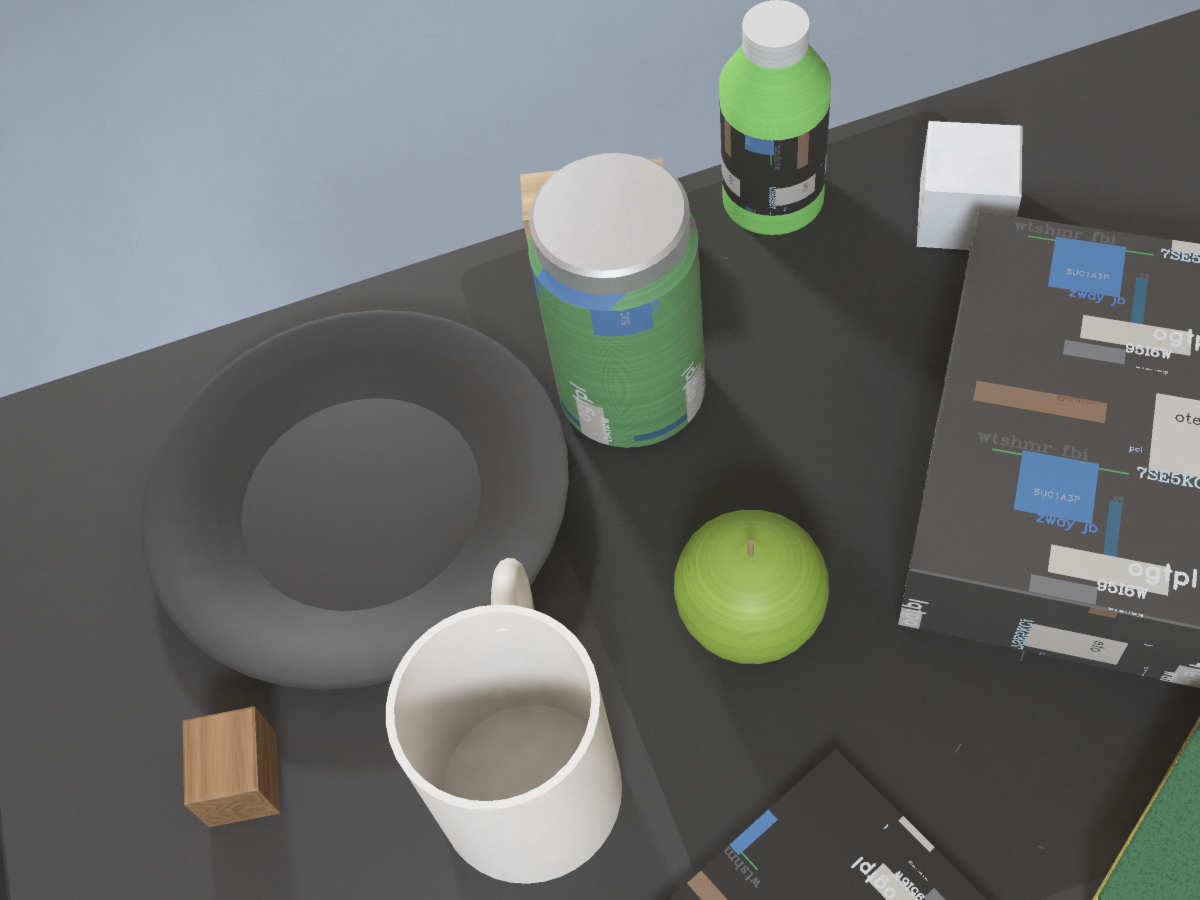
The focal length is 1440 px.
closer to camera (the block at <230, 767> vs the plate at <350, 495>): the block
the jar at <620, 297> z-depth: 58.1 centimeters
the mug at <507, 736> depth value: 61.0 centimeters
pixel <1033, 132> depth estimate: 75.8 centimeters
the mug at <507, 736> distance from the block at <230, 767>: 11.4 centimeters
